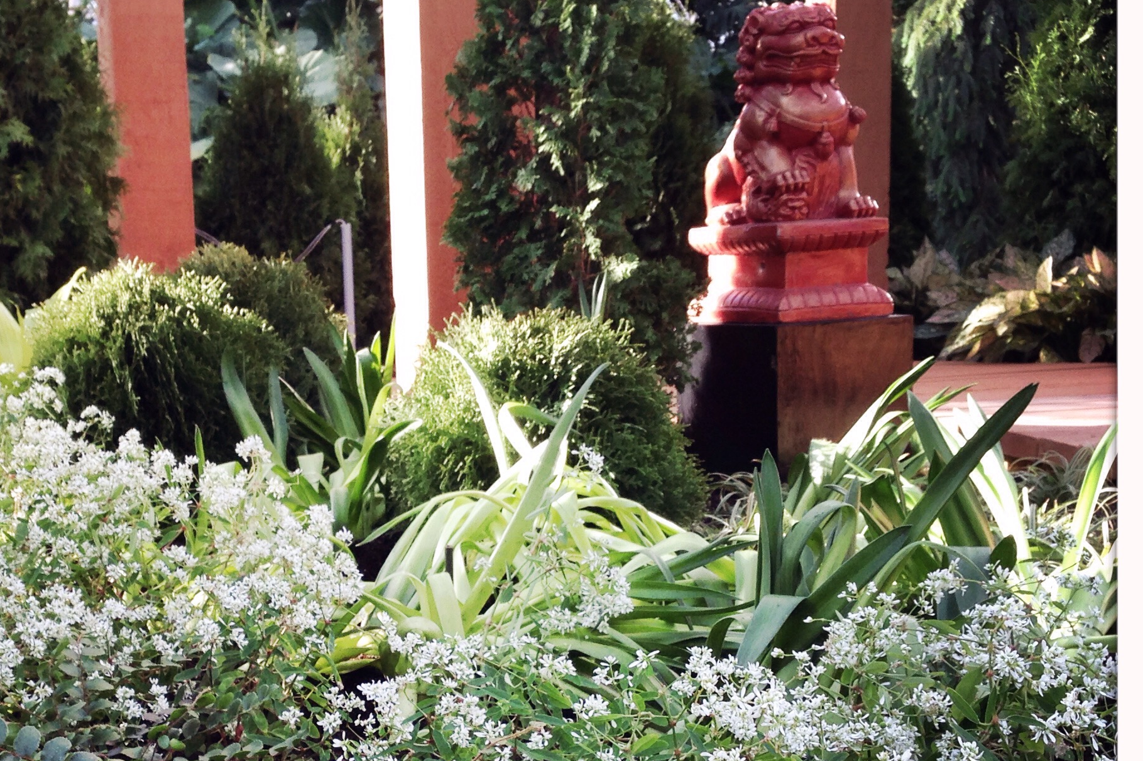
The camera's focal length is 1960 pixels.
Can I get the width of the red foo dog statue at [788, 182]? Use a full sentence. The real-world width of the red foo dog statue at [788, 182] is close to 0.31 m.
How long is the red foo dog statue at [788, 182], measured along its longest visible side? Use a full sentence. In the real world, the longest dimension of the red foo dog statue at [788, 182] is about 0.57 m.
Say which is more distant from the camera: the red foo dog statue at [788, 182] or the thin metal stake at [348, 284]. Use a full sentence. Checking the red foo dog statue at [788, 182] against the thin metal stake at [348, 284], the farther from the camera turns out to be the thin metal stake.
